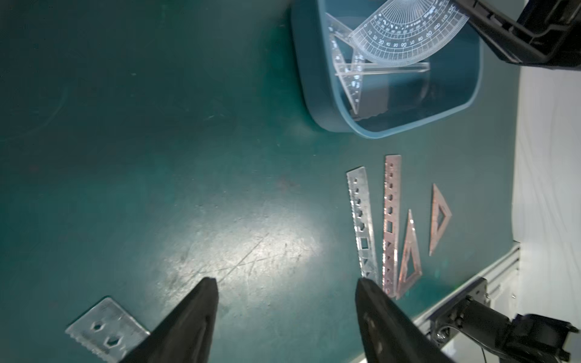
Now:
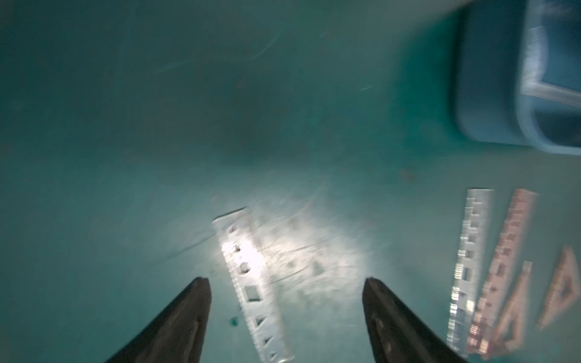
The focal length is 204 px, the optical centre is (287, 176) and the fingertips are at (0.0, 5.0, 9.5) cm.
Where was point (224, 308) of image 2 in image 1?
out of view
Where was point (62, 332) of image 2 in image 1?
out of view
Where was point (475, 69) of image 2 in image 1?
[307, 71]
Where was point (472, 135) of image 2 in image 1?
[328, 130]
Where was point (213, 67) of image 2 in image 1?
out of view
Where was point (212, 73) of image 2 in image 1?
out of view
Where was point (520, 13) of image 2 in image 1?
[316, 16]
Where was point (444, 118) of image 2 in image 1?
[304, 118]
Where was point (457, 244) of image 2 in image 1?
[352, 222]
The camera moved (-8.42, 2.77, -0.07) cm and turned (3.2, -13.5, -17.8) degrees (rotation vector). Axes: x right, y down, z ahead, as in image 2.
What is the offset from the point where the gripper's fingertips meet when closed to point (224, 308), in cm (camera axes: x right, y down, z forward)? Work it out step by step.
Match in image 1: out of view, so can't triangulate
Depth by eye ~ 19.4 cm
Right of the camera ~ -6.1 cm
Down from the camera ~ 11.8 cm
From the fingertips = (right, down, depth) - fingertips = (-6.1, 11.8, 19.4) - (0.0, 5.0, 9.5) = (-6.1, 6.8, 9.9) cm
Between the fingers? no
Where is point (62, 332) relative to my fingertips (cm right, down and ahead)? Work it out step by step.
Match in image 1: out of view, so can't triangulate
Depth by eye ~ 16.9 cm
Right of the camera ~ -18.8 cm
Down from the camera ~ 12.2 cm
From the fingertips = (right, down, depth) - fingertips = (-18.8, 12.2, 16.9) - (0.0, 5.0, 9.5) = (-18.8, 7.2, 7.4) cm
Between the fingers? no
